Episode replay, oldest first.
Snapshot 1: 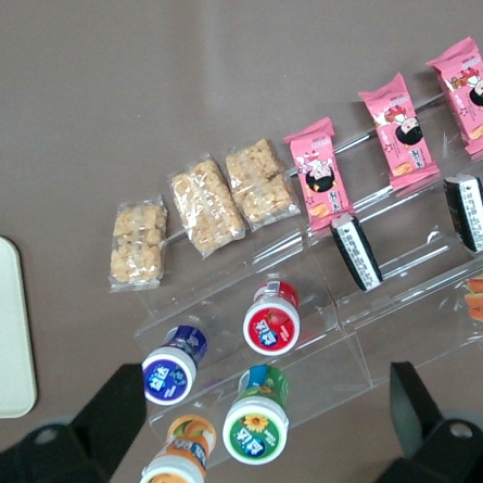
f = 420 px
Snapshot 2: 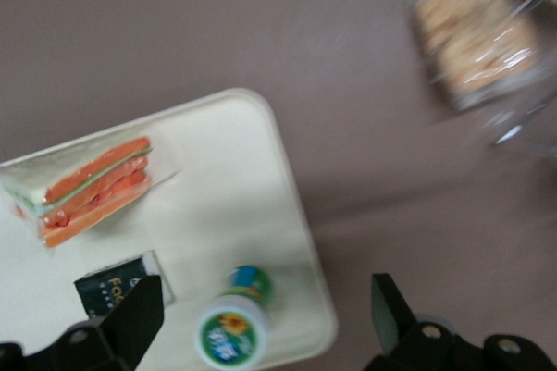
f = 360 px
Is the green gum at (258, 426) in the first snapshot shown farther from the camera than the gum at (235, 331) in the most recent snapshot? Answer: yes
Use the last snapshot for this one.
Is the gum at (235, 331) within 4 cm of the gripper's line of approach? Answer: no
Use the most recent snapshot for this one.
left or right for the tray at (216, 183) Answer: left
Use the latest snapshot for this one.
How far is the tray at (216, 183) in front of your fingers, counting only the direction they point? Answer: 18.6 cm
